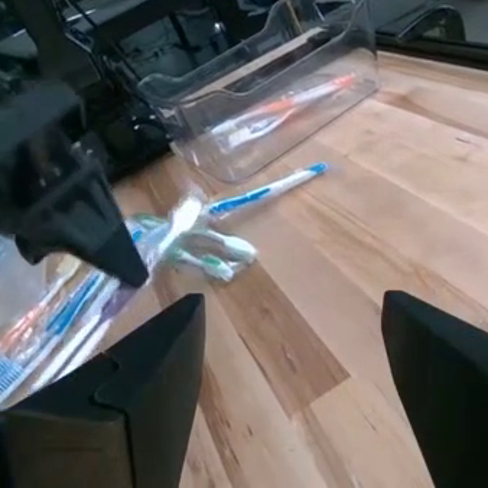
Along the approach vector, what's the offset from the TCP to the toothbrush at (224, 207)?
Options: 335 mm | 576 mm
335 mm

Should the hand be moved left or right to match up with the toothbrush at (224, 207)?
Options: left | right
left

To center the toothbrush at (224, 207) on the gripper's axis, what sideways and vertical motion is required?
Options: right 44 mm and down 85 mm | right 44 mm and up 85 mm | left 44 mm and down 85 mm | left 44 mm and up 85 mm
left 44 mm and down 85 mm

